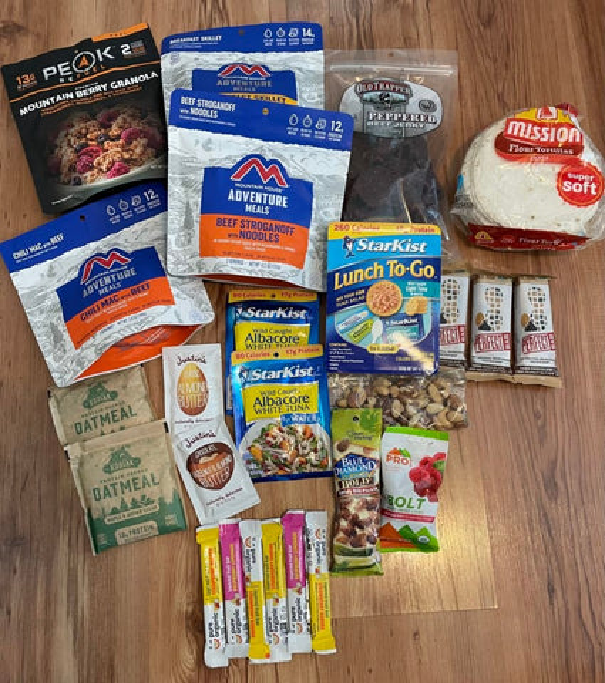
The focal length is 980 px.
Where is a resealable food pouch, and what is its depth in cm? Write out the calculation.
Position in the image: (396, 131)
Edge pixels: (386, 50), (447, 259)
Size in pixels = √((447 − 386)² + (259 − 50)²) = 218 px
Real size ≈ 24.0 cm
Depth = focal length × real size / size in pixels = 980 × 24.0 / 218 = 107.9 cm
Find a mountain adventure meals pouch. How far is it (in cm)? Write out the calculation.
Position in the image: (254, 188)
Edge pixels: (242, 98), (265, 282)
Size in pixels = √((265 − 242)² + (282 − 98)²) = 185 px
Real size ≈ 19.6 cm
Depth = focal length × real size / size in pixels = 980 × 19.6 / 185 = 103.8 cm
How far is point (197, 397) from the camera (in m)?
1.05
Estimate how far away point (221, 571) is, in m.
1.02
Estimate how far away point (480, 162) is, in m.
1.05
